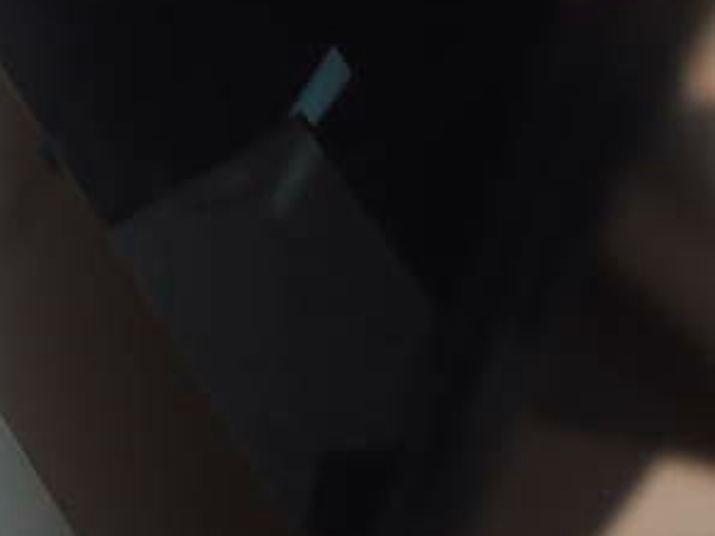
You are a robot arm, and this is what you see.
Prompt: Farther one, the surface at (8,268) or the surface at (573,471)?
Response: The surface at (8,268).

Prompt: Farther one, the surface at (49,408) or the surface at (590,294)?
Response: The surface at (49,408).

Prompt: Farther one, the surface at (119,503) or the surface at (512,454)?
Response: The surface at (119,503).

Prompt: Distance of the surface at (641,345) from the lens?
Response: 0.116 m.

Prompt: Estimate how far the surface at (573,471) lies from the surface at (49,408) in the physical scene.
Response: 0.087 m.

